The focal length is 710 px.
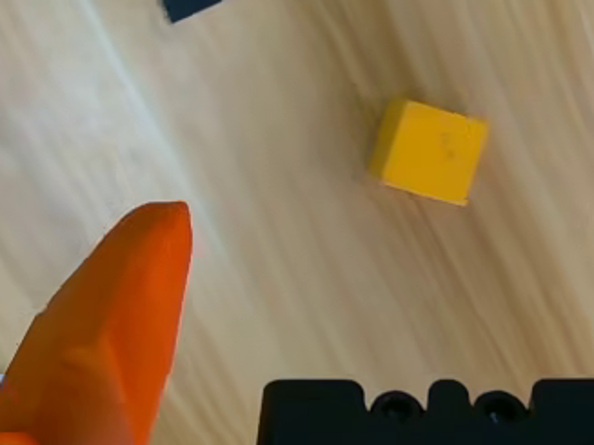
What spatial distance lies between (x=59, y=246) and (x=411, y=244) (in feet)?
0.562

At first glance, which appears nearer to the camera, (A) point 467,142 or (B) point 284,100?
(A) point 467,142

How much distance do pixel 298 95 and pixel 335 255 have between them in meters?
0.082

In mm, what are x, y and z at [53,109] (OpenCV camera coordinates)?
(-111, -52, 336)

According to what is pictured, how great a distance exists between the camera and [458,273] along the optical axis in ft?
1.211

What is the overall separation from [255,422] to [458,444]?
31.3cm

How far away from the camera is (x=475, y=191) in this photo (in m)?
0.361

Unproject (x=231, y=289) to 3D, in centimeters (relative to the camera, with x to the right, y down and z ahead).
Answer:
(-3.2, 3.3, 36.0)

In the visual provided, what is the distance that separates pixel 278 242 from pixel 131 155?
0.268ft

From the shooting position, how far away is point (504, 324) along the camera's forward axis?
37.7 centimetres

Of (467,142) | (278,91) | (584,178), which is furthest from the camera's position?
(584,178)

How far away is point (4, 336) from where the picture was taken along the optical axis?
35.6 cm

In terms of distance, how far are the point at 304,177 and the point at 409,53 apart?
0.080 metres

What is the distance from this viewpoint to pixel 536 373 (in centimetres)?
38.5

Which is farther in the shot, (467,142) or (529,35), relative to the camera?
(529,35)

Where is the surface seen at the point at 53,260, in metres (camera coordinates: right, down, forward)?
(-0.114, 0.018, 0.350)

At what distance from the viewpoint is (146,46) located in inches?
13.13

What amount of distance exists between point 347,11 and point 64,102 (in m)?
0.139

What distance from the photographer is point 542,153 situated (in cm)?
36.0

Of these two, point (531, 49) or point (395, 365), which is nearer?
point (531, 49)

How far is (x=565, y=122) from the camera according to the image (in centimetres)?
35.7

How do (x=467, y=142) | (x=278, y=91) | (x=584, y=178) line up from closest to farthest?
(x=467, y=142) < (x=278, y=91) < (x=584, y=178)

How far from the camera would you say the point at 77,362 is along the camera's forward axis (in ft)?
0.337
